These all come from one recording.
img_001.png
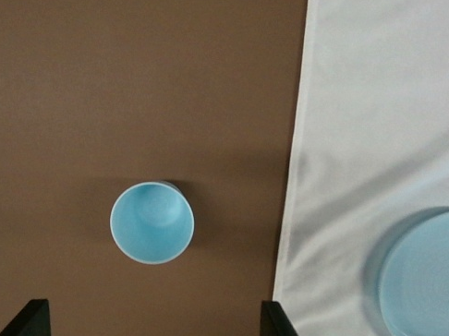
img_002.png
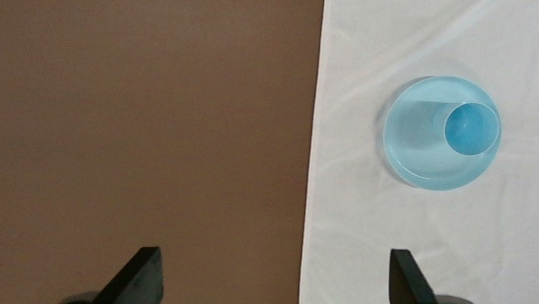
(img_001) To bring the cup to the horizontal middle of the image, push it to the right.
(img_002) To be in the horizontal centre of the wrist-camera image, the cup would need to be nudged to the left.
